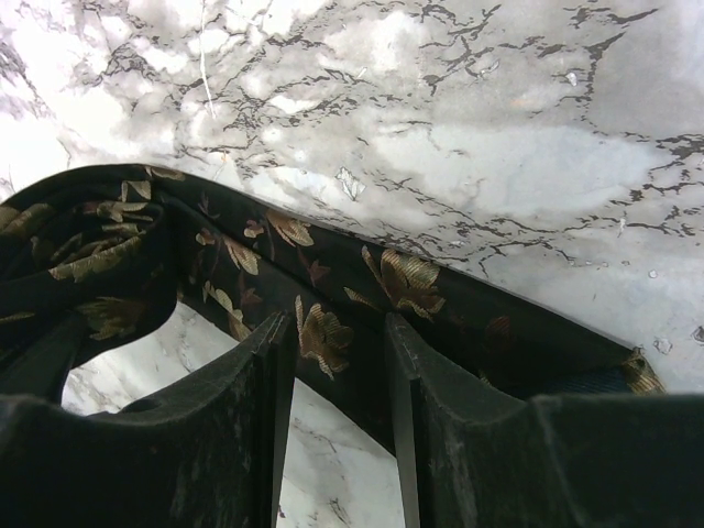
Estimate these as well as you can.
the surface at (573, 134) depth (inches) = 4
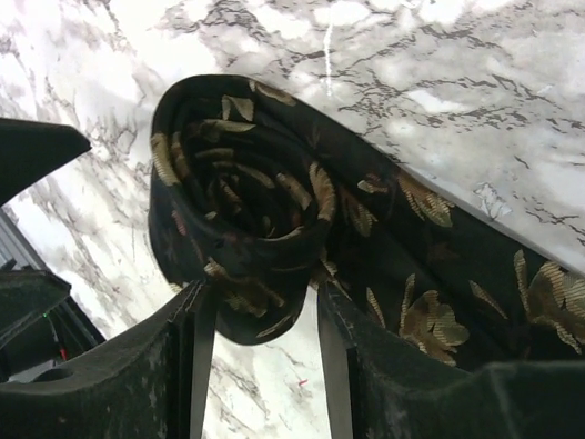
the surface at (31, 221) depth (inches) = 19
